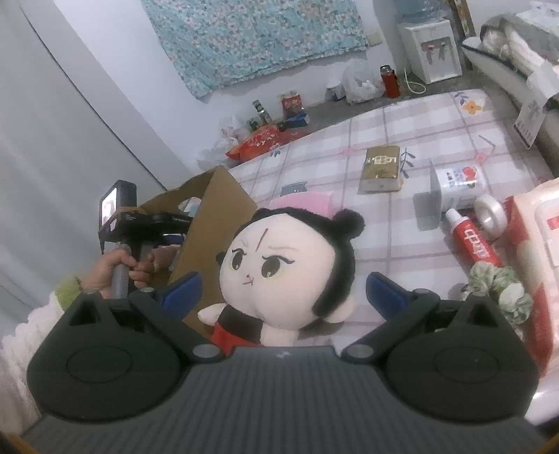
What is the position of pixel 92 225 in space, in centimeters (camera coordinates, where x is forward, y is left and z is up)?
(109.2, 99.2, -4.3)

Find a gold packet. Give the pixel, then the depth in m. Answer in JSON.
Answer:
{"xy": [381, 169], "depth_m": 0.360}

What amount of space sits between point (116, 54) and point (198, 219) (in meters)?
1.45

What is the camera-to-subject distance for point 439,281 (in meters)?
0.24

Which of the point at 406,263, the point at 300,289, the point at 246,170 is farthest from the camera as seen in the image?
the point at 246,170

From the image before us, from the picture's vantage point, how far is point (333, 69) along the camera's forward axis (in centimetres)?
146.5

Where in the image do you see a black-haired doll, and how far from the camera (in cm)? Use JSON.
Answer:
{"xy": [290, 265], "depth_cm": 22.1}

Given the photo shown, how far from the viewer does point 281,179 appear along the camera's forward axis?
510 mm

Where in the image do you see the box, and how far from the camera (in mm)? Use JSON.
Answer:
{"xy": [217, 210], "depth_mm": 416}

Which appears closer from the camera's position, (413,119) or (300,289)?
(300,289)

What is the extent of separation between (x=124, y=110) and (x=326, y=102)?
1.27m

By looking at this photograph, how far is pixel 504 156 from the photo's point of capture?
0.28m

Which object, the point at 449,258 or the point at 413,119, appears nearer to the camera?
the point at 449,258

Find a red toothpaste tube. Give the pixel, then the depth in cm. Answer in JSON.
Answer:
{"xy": [472, 241], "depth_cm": 21.6}

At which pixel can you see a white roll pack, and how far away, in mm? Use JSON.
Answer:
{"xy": [458, 185], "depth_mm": 247}

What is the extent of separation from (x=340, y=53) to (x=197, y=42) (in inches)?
36.52

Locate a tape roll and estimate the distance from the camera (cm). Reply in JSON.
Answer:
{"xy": [491, 213], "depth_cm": 21.2}

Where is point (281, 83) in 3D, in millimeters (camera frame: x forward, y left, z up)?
(1597, 20, 892)

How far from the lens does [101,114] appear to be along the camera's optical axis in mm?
1206

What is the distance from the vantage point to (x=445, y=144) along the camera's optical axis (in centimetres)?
36.0

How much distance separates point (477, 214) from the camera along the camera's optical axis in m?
0.24

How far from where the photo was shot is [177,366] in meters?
0.05

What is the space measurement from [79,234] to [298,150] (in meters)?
1.17
